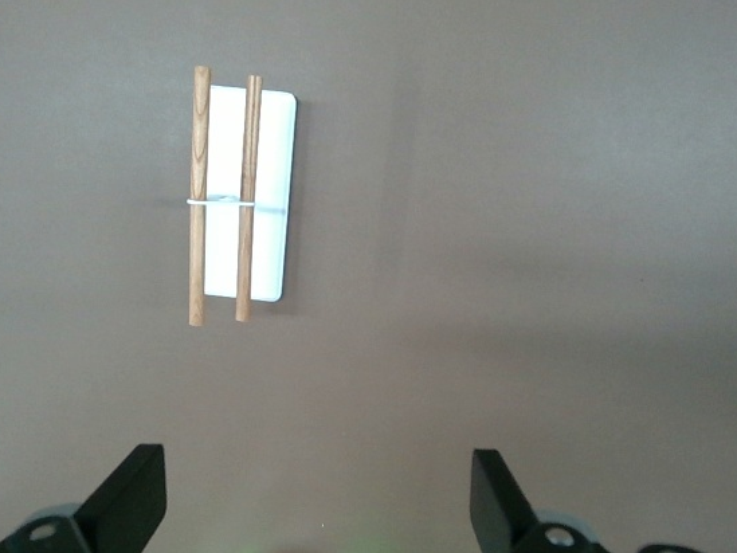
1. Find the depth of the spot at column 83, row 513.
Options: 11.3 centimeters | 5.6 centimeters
11.3 centimeters
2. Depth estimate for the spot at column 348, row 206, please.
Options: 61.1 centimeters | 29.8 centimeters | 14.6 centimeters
61.1 centimeters
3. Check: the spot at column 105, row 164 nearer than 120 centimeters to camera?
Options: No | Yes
Yes
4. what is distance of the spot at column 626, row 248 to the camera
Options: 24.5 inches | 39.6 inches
24.5 inches
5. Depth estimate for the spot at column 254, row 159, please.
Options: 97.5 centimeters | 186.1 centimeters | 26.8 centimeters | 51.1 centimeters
51.1 centimeters
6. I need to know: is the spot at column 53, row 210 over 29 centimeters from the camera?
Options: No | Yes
Yes
